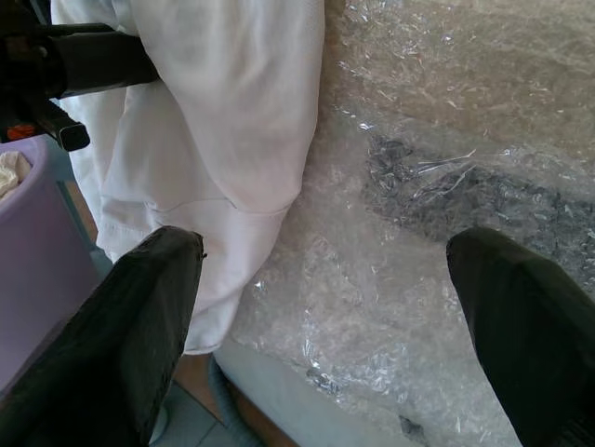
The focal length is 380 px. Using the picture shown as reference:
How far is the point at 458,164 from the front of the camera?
0.452 ft

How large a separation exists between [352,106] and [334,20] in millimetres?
33

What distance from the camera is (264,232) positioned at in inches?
7.88

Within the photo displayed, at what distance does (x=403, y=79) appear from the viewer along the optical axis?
0.446 ft

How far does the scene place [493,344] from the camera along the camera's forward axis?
8.0 cm

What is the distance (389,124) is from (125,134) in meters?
0.14

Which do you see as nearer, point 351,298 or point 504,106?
point 504,106

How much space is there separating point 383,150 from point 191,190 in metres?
0.11

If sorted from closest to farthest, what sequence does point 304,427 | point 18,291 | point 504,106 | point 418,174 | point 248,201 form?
point 504,106, point 418,174, point 248,201, point 18,291, point 304,427

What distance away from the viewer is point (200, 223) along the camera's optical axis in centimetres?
21.5

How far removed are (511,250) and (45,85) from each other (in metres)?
0.18

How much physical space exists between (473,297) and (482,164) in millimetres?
62

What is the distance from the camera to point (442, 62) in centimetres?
12.6

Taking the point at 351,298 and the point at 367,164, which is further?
the point at 351,298

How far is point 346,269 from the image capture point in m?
0.19

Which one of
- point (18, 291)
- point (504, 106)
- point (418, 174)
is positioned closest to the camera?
point (504, 106)

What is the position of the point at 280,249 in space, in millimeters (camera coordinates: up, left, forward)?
(-17, 10, 221)

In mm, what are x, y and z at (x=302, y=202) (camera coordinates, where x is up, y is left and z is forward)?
(9, -2, 192)

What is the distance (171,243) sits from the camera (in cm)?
8.6

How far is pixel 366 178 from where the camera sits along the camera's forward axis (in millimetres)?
163

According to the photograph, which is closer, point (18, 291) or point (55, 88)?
point (55, 88)

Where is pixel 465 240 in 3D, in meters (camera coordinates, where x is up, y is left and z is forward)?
(-0.005, -0.042, 0.095)

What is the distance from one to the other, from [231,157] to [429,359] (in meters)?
0.14
